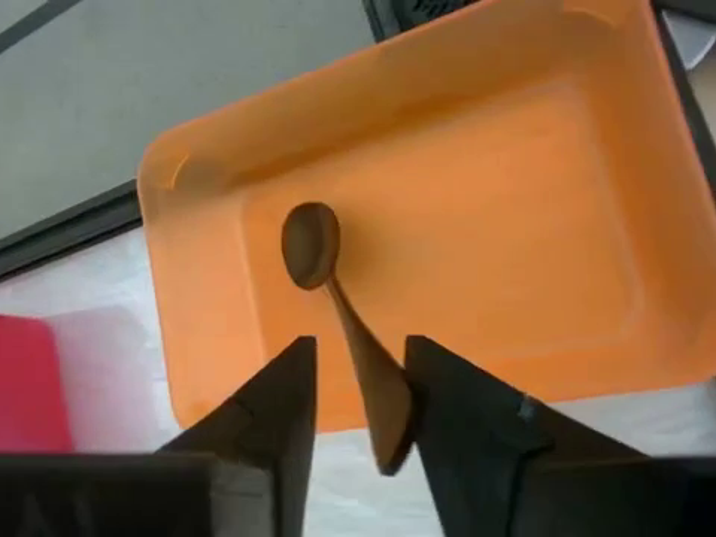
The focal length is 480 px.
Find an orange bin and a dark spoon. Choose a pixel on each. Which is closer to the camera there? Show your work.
Orange bin: at (579, 194), depth ~ 19.6 cm
Dark spoon: at (313, 245), depth ~ 21.7 cm
Compare the depths: 19.6 < 21.7
Closer: orange bin
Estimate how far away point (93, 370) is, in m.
0.291
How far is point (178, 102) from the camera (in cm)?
126.0
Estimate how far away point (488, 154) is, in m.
0.210
